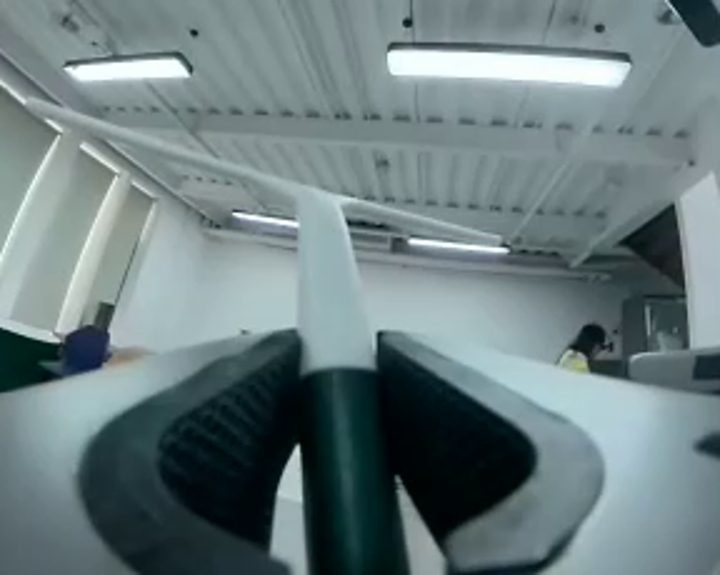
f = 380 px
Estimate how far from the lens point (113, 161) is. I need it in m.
3.83
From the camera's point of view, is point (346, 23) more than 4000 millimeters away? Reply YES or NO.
NO.
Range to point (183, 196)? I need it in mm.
4953
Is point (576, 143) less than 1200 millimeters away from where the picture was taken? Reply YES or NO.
NO.
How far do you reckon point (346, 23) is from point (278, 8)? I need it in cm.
39
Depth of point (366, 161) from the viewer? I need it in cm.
341
